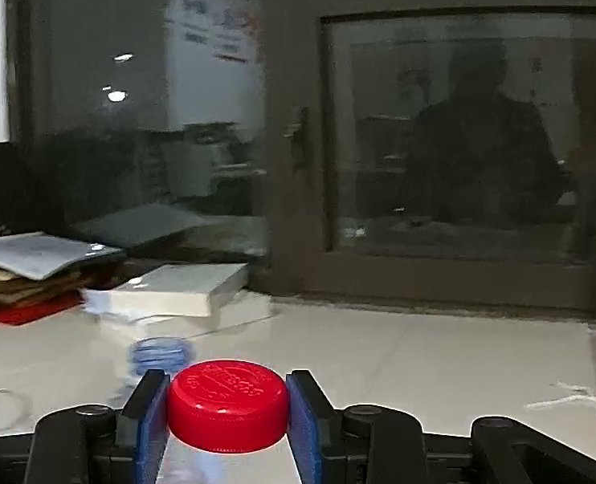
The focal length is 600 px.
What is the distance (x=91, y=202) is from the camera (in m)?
1.209

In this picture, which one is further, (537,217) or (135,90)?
(135,90)

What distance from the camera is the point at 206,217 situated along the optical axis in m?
1.106

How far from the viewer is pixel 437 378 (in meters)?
0.679

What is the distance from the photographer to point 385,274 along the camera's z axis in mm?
961

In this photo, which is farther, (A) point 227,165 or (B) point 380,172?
(A) point 227,165

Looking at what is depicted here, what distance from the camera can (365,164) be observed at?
967mm

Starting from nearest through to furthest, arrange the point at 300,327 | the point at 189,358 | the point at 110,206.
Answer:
the point at 189,358 → the point at 300,327 → the point at 110,206

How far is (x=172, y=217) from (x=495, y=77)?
2.109ft

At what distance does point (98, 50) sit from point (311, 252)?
1.995 feet

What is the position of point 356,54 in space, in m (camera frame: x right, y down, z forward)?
(0.098, -0.302, 0.936)

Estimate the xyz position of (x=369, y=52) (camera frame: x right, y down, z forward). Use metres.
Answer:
(0.118, -0.303, 0.927)

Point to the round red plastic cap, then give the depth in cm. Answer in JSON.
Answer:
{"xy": [228, 405], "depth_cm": 11.8}

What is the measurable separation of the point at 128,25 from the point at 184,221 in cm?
40.9

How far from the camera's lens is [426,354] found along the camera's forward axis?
75.7 cm

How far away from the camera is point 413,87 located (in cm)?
91.3

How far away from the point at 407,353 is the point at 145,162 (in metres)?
0.649

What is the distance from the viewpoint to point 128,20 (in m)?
1.098
